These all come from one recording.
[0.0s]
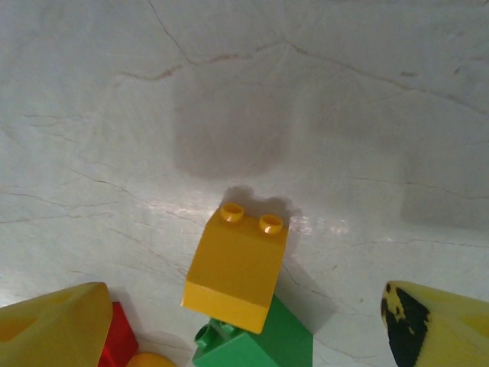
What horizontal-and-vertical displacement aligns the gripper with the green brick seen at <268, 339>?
right 9 millimetres / down 33 millimetres

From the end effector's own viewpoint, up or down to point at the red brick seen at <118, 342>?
down

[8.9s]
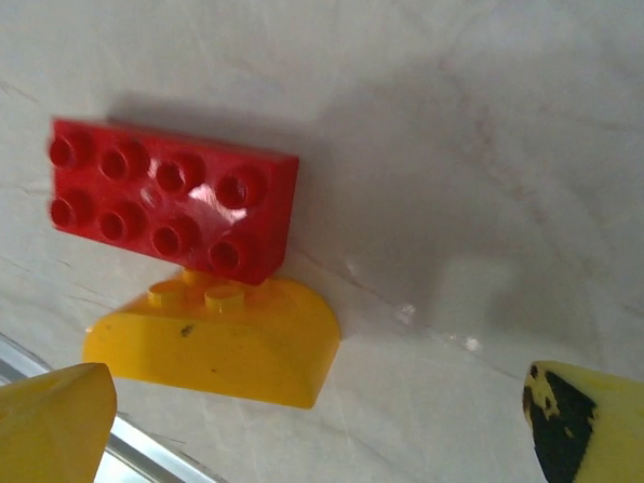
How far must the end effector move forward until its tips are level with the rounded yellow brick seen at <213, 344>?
approximately 9 millimetres

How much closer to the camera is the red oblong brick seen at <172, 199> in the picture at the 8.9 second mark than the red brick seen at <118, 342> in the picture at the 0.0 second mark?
53 millimetres

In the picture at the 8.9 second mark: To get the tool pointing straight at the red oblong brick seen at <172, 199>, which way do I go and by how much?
left 36 millimetres / up 32 millimetres

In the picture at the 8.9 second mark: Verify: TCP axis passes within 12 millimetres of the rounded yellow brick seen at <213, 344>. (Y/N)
N

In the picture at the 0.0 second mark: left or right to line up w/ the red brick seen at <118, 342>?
left

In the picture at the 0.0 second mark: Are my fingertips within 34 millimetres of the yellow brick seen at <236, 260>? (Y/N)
Y

